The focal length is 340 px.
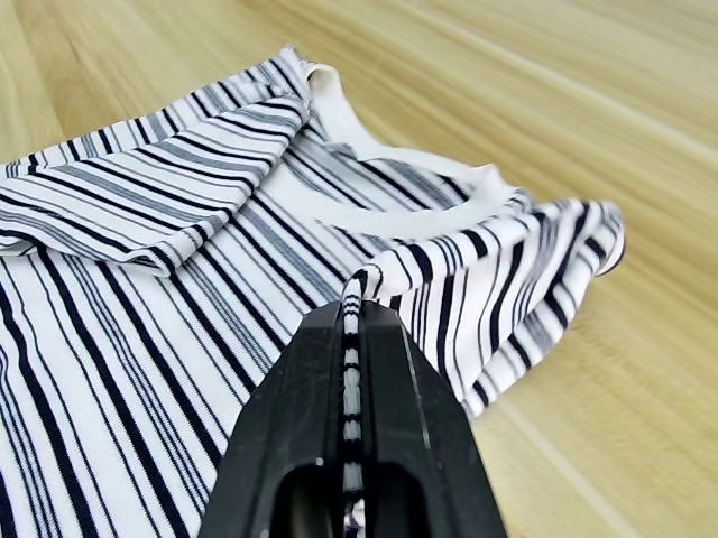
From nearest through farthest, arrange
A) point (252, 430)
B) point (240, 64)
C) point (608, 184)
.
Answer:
1. point (252, 430)
2. point (608, 184)
3. point (240, 64)

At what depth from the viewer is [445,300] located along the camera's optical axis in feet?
0.41

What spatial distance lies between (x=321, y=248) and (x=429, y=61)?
0.21 m

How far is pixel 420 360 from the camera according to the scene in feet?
0.22

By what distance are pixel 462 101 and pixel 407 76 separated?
0.05m

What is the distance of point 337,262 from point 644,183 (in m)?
0.18

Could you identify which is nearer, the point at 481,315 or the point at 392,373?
the point at 392,373

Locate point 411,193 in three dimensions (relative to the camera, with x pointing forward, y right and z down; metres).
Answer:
(0.177, 0.028, -0.050)

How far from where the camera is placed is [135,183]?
0.603 ft

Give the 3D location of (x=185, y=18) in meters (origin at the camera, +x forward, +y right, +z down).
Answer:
(0.314, -0.159, -0.251)

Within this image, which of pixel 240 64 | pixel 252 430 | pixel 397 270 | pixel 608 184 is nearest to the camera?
pixel 252 430

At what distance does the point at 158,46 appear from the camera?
0.28 meters

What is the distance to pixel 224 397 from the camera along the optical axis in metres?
0.13

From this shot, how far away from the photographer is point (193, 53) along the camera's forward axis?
0.907 feet

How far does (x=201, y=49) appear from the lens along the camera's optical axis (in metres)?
0.28

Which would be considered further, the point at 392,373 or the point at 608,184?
the point at 608,184

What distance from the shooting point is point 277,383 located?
6.4 centimetres

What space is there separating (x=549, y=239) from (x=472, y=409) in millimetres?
73

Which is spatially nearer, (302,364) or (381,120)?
(302,364)

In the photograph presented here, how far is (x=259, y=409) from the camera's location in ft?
0.20

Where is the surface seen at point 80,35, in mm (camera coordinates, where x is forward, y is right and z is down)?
(299, -249, -228)

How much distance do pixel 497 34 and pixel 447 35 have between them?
0.05m
